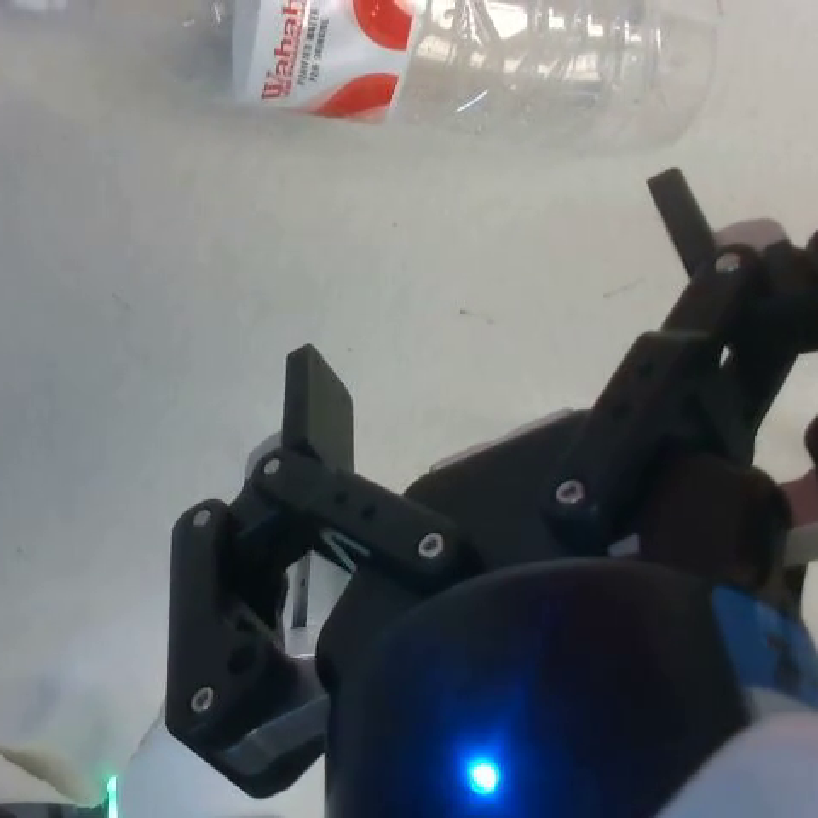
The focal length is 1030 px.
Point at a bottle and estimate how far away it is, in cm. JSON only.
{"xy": [580, 75], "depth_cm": 33.8}
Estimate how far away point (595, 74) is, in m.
0.338
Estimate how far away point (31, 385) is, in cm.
46.5
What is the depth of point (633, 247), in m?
0.466
